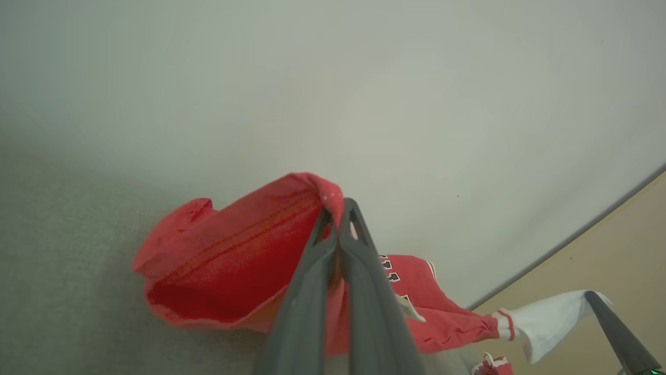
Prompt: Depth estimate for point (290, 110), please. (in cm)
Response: Looks like 36.5 cm.

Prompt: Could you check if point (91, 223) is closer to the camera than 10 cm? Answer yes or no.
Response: No

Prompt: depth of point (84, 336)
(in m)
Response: I'd say 0.123 m.

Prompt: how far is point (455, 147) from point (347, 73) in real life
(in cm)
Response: Roughly 27.7 cm in a straight line.

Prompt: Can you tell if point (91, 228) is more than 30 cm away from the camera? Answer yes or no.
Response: No

